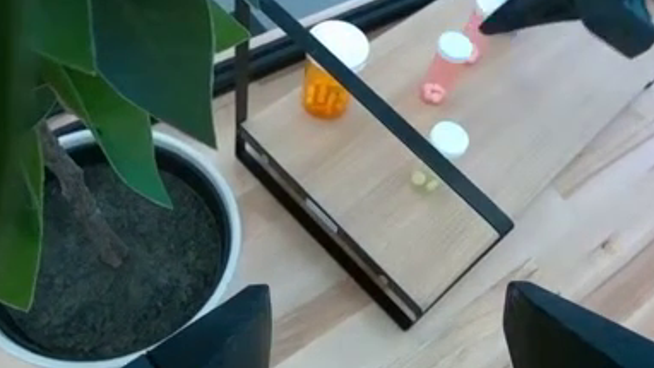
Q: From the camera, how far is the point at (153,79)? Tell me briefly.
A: Measured from the camera, the point at (153,79) is 6.9 cm away.
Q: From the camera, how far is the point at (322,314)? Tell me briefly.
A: Measured from the camera, the point at (322,314) is 41.6 cm away.
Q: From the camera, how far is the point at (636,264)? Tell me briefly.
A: Measured from the camera, the point at (636,264) is 48.0 cm away.
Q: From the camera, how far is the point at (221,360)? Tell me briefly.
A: Measured from the camera, the point at (221,360) is 7.3 cm away.
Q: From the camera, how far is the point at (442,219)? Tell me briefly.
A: Measured from the camera, the point at (442,219) is 42.1 cm away.
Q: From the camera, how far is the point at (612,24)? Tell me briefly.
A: Measured from the camera, the point at (612,24) is 30.5 cm away.
